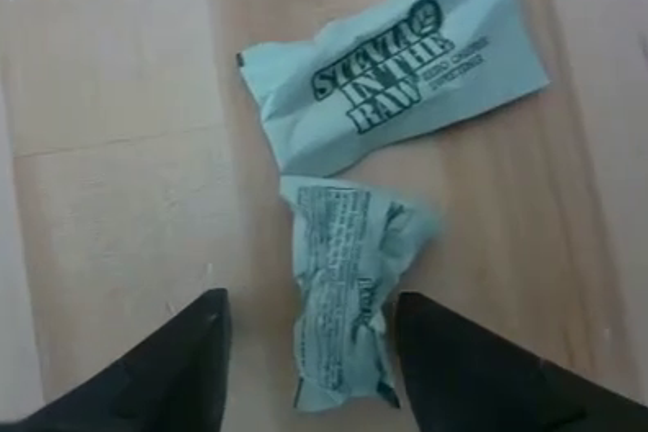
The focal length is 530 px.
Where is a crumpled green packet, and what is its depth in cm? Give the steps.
Location: (347, 316)
Opposite edges: (356, 184), (370, 396)
Size in pixels = sqrt((370 - 356)^2 + (396 - 184)^2) = 212 px
True size ≈ 4.0 cm
Depth = focal length * true size / size in pixels = 530 * 4.0 / 212 = 10.0 cm
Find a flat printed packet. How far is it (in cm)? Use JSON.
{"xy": [393, 64], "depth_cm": 11.2}
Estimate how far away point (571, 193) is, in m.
0.114
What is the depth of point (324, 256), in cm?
10.3
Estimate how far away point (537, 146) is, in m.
0.115
